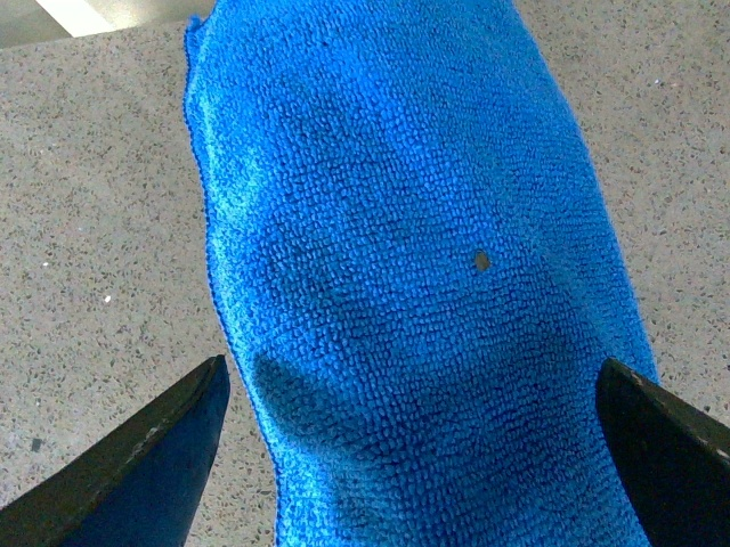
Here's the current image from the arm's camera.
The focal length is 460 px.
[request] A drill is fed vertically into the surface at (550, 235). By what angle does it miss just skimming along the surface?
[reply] 51°.
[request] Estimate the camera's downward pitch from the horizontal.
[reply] 75°.
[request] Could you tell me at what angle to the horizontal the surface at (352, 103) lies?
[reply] 7°.
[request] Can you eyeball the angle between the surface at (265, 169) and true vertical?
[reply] 72°.
